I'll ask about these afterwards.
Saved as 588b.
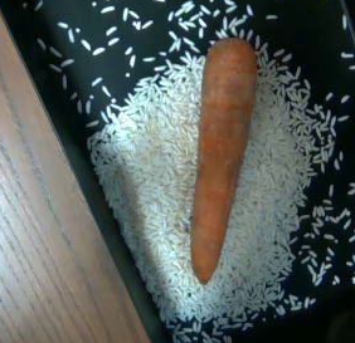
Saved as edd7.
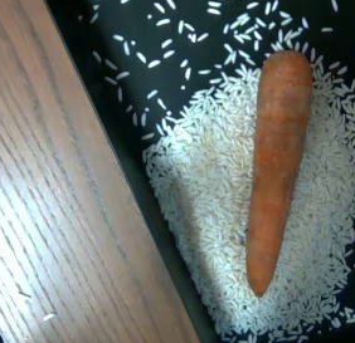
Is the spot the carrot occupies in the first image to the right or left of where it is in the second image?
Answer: Left
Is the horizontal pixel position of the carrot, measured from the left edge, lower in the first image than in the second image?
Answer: Yes
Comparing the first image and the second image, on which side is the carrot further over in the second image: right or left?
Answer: Right
